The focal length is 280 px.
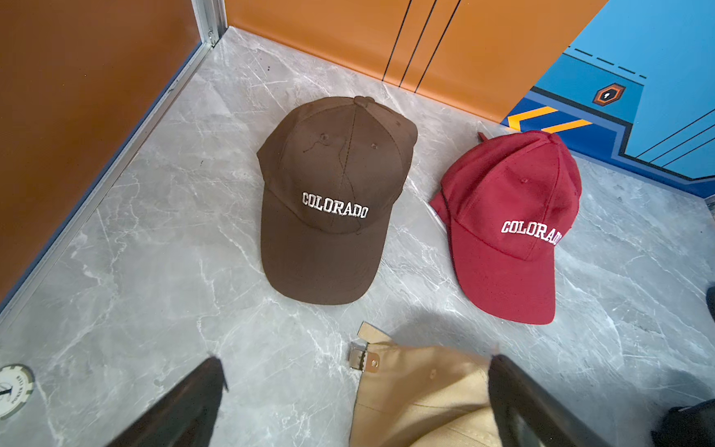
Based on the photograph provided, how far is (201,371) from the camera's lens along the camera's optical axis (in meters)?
0.08

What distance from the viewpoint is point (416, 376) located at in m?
0.29

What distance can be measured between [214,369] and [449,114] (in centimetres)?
57.2

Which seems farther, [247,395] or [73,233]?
[73,233]

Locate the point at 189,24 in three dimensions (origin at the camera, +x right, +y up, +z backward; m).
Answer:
(-0.286, 0.317, -0.459)

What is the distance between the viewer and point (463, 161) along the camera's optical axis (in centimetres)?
41.2

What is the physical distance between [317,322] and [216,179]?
22.3 cm

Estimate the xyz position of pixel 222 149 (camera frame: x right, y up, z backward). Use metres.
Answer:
(-0.194, 0.099, -0.391)

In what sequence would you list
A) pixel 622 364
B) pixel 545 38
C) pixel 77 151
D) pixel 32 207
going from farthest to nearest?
pixel 545 38 > pixel 622 364 > pixel 77 151 > pixel 32 207

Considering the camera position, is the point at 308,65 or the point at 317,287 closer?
the point at 317,287

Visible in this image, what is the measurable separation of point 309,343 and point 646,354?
50.8 cm

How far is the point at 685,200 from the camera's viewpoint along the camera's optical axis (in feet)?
2.05

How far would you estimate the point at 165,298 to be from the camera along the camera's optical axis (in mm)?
301

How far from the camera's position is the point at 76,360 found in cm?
26.3

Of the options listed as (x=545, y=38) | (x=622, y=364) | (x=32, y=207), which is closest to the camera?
(x=32, y=207)

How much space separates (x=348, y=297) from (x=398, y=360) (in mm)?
85

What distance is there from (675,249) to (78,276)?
3.130 ft

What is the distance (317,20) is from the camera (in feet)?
1.62

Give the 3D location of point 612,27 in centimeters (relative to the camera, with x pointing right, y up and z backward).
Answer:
(40.6, 29.3, -42.9)

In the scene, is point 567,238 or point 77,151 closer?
point 77,151

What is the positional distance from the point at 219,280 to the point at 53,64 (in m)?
0.25

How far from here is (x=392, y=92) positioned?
535 millimetres

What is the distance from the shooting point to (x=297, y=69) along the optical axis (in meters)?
0.50
